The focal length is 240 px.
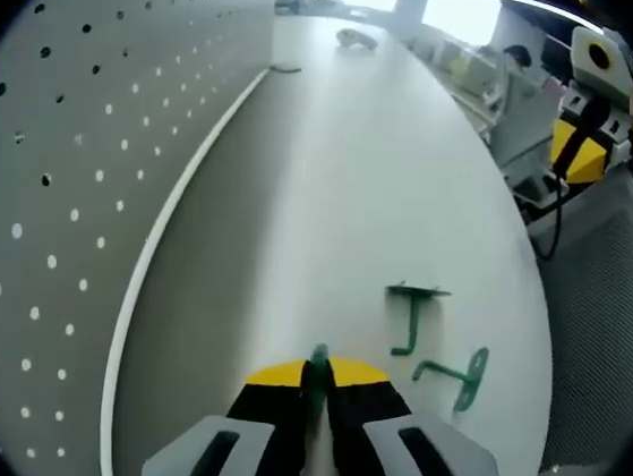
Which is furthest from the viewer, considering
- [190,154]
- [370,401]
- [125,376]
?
[190,154]

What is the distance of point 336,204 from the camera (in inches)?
7.36

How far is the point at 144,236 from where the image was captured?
0.136 m

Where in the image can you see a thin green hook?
[317, 362]

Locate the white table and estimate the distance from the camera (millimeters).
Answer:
[378, 185], 205 millimeters

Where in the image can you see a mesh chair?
(616, 309)

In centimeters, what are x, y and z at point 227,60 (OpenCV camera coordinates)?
(-9.4, -18.9, 19.2)

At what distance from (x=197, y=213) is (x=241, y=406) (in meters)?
0.146

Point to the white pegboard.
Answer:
(73, 173)

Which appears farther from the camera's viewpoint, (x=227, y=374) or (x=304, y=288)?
(x=304, y=288)

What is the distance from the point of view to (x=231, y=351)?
121 millimetres

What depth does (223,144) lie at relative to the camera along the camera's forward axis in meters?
0.216

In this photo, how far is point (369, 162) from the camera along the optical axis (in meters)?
0.220

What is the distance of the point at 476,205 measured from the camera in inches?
8.33

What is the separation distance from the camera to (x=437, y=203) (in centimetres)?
20.3

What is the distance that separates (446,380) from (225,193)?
0.213 m

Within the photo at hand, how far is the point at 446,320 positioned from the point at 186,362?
0.172m

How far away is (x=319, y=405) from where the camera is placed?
10.8cm

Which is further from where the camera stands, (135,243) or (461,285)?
(461,285)

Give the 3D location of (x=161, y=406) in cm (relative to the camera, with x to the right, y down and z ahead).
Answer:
(-9.2, 9.9, 9.4)

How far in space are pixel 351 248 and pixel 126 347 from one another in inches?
6.76
